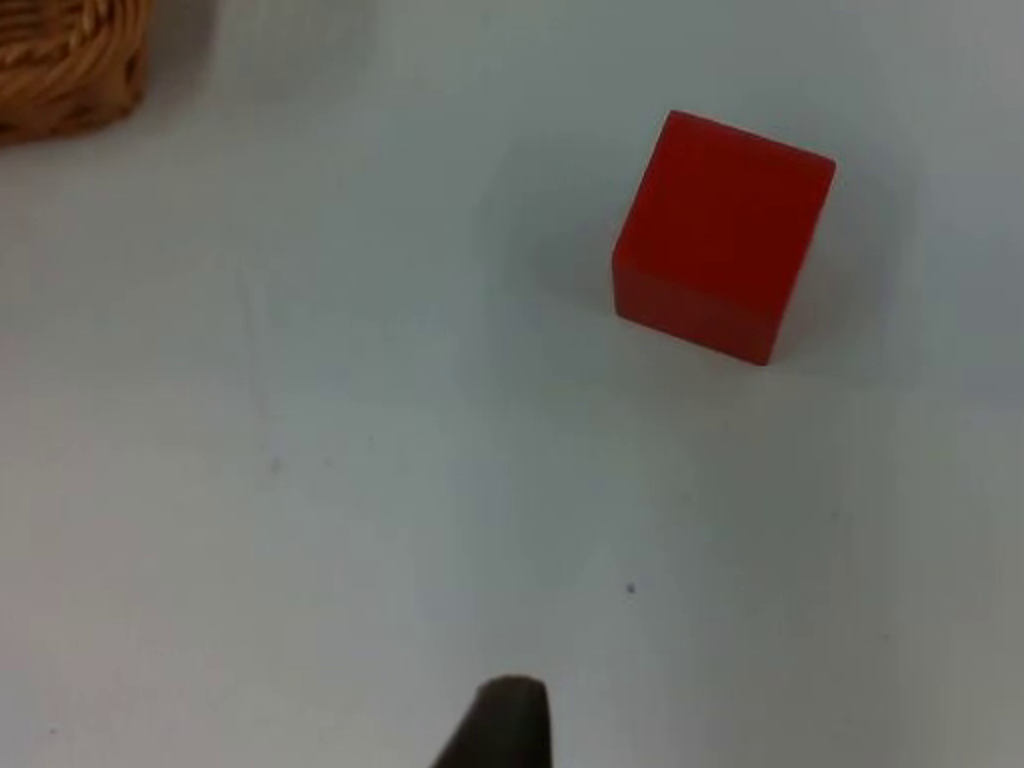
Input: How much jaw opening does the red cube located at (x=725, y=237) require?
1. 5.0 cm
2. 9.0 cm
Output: 1.
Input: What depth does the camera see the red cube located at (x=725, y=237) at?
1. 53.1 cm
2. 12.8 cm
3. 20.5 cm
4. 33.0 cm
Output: 4.
